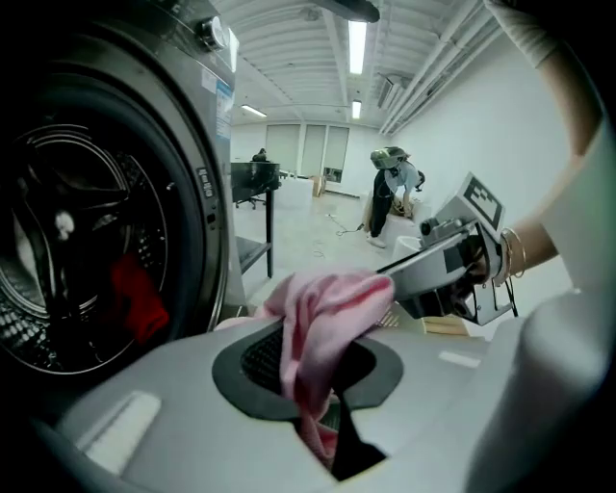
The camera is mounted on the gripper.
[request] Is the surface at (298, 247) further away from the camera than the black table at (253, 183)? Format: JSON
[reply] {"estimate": true}
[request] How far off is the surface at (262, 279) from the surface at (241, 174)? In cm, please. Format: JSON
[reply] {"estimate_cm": 87}
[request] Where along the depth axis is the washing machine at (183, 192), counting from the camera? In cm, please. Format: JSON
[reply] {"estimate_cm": 17}
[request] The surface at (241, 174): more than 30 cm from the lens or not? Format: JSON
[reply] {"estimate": true}
